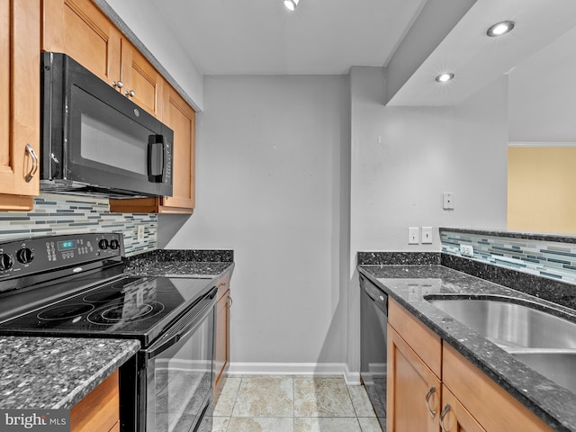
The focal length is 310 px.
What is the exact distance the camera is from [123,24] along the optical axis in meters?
1.30

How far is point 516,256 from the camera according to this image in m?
1.56

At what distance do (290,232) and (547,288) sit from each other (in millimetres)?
1541

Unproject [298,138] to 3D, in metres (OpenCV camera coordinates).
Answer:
(0.08, -0.60, 2.39)

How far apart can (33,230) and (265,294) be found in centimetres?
153

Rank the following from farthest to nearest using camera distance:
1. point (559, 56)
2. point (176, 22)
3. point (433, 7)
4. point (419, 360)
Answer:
point (559, 56) → point (176, 22) → point (433, 7) → point (419, 360)

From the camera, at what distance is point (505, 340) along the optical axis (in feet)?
4.47

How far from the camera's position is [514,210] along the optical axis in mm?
4543

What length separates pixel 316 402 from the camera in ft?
6.64

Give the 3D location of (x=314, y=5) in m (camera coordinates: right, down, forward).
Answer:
(0.14, -1.09, 1.61)

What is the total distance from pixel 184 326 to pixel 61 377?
53 cm

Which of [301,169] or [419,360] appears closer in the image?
[419,360]

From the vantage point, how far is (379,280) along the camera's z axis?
1.72 meters

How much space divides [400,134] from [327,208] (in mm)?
745

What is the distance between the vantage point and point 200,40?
1952 mm

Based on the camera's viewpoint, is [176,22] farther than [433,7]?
Yes

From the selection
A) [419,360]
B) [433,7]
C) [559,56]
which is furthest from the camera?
[559,56]

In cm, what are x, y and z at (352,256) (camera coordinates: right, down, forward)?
(46, 29, 223)

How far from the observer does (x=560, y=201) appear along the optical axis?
4.56 meters

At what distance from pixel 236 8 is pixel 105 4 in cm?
70

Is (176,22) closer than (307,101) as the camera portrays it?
Yes

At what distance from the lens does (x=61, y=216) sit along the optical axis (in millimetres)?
1447

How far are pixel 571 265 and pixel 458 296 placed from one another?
438mm
